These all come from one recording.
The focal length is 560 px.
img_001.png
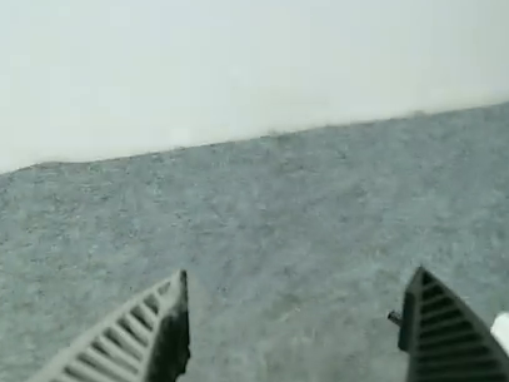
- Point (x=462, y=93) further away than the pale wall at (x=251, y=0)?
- yes
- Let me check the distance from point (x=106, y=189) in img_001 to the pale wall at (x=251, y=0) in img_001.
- 172 millimeters
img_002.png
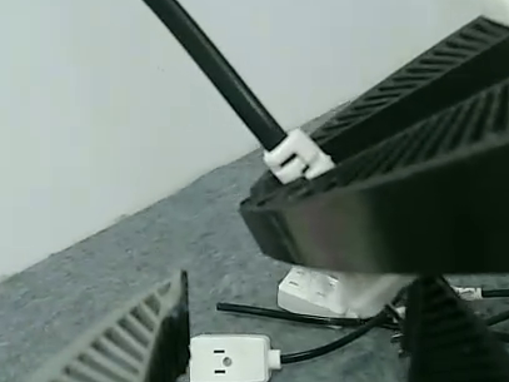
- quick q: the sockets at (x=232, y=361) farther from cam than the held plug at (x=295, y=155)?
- yes
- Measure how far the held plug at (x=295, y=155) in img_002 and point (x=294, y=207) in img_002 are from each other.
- 21 millimeters
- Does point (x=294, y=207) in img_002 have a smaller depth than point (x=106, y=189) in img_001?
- yes
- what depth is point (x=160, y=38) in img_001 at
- 403 millimeters
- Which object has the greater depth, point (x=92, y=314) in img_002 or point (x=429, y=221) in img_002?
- point (x=92, y=314) in img_002
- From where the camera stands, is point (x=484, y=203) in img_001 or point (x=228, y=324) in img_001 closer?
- point (x=228, y=324) in img_001
